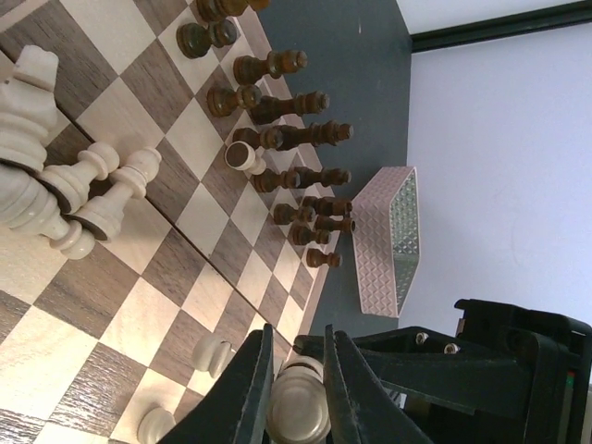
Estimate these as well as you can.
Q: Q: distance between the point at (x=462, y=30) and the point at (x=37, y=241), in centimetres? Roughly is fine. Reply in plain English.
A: The distance from the point at (x=462, y=30) to the point at (x=37, y=241) is 84 cm.
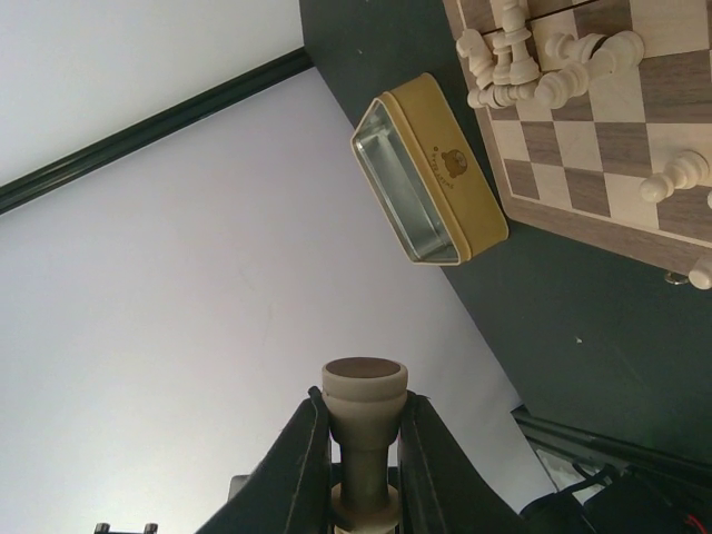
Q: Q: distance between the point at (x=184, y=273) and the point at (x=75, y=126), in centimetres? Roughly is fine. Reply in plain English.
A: The distance from the point at (x=184, y=273) to the point at (x=75, y=126) is 30 cm.
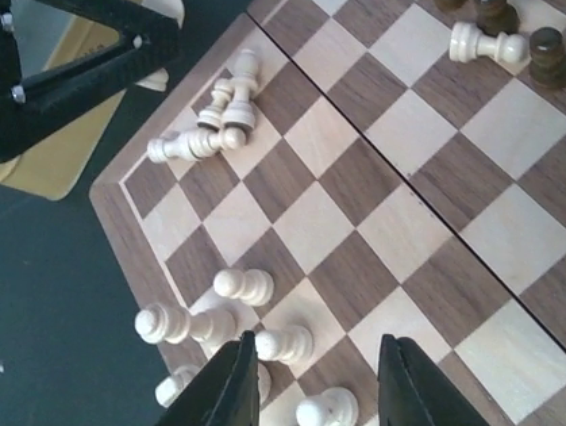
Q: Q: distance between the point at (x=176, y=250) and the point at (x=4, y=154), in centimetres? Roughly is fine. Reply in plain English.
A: The distance from the point at (x=176, y=250) to the point at (x=4, y=154) is 12 cm.
